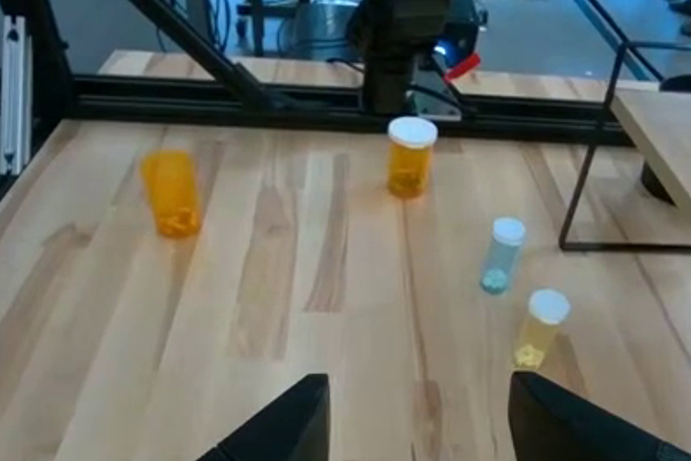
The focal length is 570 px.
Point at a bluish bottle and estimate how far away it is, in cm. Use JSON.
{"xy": [508, 234], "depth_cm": 43.7}
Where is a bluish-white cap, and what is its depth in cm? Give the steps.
Pixel: (410, 130)
Edge pixels: (388, 132), (437, 132)
Span in the image = 437 - 388 = 49 px
Real span ≈ 4.6 cm
Depth = focal length × real span / span in the image = 570 × 4.6 / 49 = 53.5 cm
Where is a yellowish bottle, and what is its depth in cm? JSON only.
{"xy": [550, 308], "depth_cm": 38.3}
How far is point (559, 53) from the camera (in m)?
2.953
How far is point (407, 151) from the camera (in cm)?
52.6
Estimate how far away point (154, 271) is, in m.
0.466
